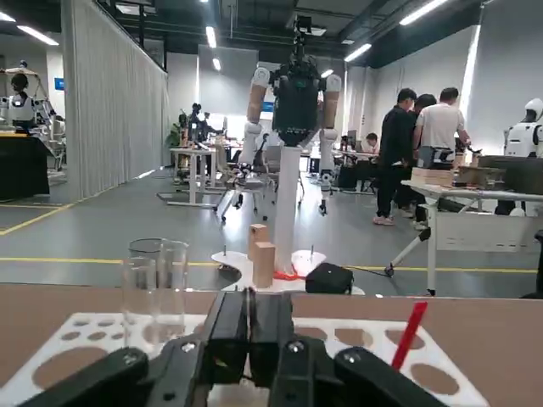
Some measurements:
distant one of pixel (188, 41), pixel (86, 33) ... pixel (188, 41)
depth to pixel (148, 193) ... 5.0 m
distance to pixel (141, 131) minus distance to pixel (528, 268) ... 3.6 m
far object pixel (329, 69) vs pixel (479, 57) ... pixel (329, 69)
